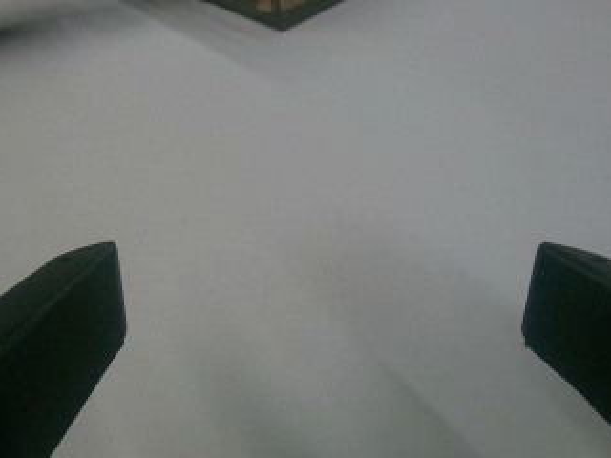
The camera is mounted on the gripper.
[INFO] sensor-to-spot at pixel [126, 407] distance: 0.128 meters.
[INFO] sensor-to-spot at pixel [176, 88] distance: 0.256 meters.
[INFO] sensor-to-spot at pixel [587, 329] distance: 0.078 meters.
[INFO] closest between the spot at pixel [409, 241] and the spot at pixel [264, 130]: The spot at pixel [409, 241].
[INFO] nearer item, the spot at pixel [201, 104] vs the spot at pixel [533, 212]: The spot at pixel [533, 212].
